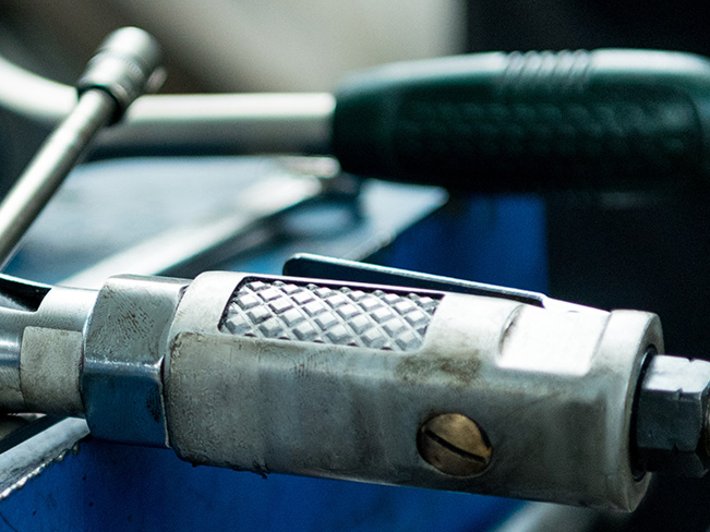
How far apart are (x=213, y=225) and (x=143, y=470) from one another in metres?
0.22

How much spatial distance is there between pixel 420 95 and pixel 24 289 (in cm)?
25

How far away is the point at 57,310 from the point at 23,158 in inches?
11.3

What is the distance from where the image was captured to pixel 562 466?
1.42 ft

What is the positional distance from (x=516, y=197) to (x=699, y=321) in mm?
392

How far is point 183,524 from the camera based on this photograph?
54 cm

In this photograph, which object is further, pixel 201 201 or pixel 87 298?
pixel 201 201

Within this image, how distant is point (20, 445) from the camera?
0.50 meters

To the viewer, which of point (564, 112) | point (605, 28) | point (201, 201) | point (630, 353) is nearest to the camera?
point (630, 353)

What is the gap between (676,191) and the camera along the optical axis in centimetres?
69

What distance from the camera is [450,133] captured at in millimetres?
697

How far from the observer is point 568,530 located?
762 millimetres

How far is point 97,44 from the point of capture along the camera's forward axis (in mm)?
2884

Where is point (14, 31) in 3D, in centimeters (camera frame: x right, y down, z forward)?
(-61, -42, 297)

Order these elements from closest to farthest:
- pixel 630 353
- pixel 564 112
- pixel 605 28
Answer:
pixel 630 353
pixel 564 112
pixel 605 28

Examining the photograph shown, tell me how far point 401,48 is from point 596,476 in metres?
2.67

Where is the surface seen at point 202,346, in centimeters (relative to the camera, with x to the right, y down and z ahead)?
(-4, 2, 45)

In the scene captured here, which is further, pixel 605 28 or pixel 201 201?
pixel 605 28

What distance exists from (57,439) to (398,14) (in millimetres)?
2626

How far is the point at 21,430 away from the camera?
495mm

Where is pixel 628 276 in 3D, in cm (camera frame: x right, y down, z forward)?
(18, 1, 114)

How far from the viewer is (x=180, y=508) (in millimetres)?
534

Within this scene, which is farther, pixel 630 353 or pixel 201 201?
pixel 201 201
